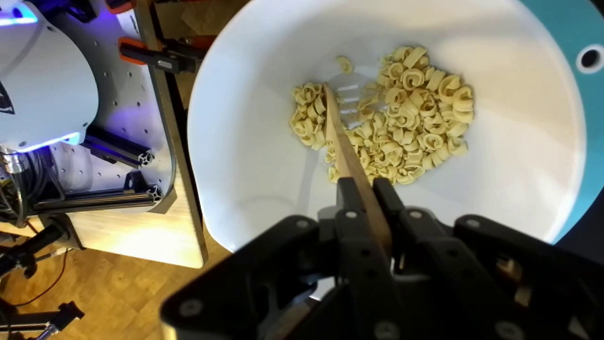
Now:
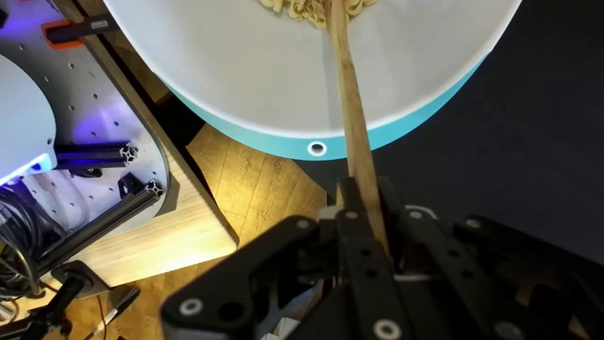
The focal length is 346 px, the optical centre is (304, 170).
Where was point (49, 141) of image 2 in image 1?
[84, 124]
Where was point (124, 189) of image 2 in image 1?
[130, 182]
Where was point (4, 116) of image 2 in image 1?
[57, 99]
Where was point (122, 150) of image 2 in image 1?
[141, 155]
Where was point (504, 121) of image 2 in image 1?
hidden
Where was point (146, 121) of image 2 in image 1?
[171, 138]
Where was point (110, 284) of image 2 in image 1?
[83, 244]
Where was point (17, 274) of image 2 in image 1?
[10, 208]
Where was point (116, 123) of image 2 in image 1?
[146, 130]
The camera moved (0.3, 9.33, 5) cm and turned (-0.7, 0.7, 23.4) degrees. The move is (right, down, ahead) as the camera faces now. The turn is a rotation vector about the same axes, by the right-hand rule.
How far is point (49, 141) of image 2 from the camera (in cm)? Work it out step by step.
In image 1: (84, 124)
Lens distortion: small
Corrected for the turn = (84, 124) rotated by (0.7, -0.7, -23.4) degrees = (77, 212)
Parallax in y = 212 − 141 = 71 px
Pixels from centre = 212 − 170 = 42 px
Depth = (focal length × move down − pixels from centre × move ahead) ÷ parallax = (346 × 9.33 − 42 × 5) ÷ 71 = (3228.18 − 210) ÷ 71 = 3018.18 ÷ 71 = 42.5 cm
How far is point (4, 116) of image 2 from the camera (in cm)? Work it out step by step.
In image 1: (57, 99)
Lens distortion: small
Corrected for the turn = (57, 99) rotated by (0.7, -0.7, -23.4) degrees = (42, 200)
Parallax in y = 200 − 116 = 84 px
Pixels from centre = 200 − 170 = 30 px
Depth = (focal length × move down − pixels from centre × move ahead) ÷ parallax = (346 × 9.33 − 30 × 5) ÷ 84 = (3228.18 − 150) ÷ 84 = 3078.18 ÷ 84 = 36.6 cm
